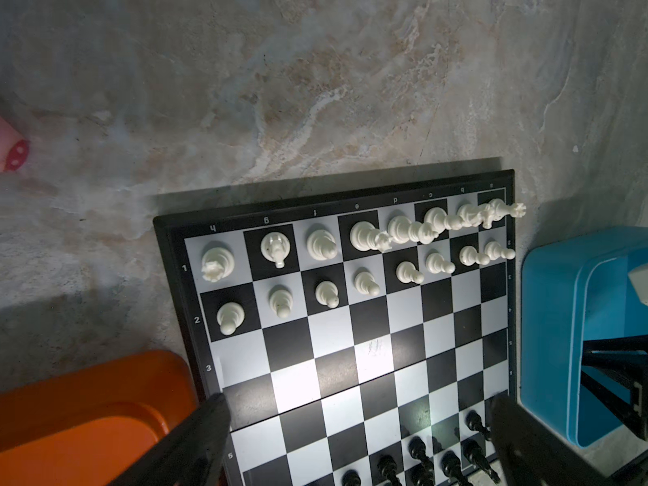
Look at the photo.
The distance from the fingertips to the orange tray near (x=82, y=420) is 13.2 cm.
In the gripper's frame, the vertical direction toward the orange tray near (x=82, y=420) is down.
